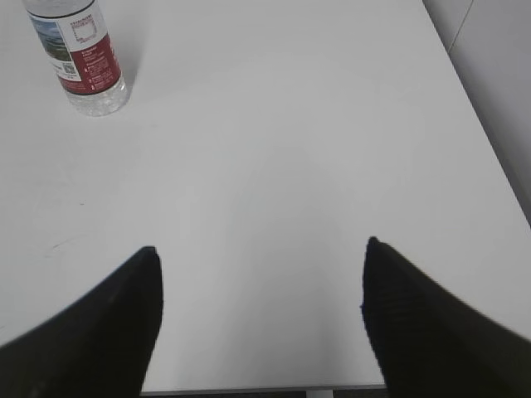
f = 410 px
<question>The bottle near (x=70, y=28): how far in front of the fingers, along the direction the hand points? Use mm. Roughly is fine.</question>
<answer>304</answer>
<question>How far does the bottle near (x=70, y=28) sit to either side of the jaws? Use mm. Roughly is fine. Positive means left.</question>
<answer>169</answer>
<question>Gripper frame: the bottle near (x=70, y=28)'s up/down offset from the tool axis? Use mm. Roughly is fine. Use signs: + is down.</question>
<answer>-47</answer>
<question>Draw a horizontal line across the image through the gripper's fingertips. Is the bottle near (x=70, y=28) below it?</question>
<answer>no</answer>
